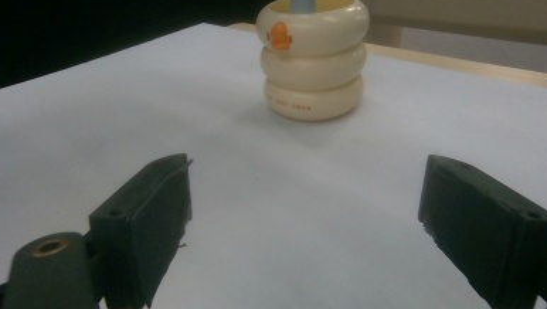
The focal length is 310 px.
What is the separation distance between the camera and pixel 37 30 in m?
0.605

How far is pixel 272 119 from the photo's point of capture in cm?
31.1

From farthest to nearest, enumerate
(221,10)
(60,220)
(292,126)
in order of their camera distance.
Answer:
(221,10) → (292,126) → (60,220)

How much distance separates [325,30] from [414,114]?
0.127 meters

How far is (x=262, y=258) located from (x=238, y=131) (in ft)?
0.471

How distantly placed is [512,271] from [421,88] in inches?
12.24

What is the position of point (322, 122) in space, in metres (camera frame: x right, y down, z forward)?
(0.048, -0.031, 0.299)

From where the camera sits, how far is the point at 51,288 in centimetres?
5.1

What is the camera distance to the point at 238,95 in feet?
1.176

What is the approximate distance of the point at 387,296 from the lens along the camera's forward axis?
0.536 ft

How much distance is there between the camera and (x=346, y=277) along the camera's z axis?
17.4cm

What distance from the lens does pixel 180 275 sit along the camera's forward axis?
7.19 inches

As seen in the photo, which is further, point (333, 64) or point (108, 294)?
point (333, 64)

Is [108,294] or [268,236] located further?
[268,236]

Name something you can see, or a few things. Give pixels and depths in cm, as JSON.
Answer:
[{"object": "cup", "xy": [315, 58], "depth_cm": 26.1}]

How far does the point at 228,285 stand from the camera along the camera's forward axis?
175 millimetres

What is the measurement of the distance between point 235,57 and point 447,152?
0.318 metres

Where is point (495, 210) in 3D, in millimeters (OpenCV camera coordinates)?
(50, 13, 68)
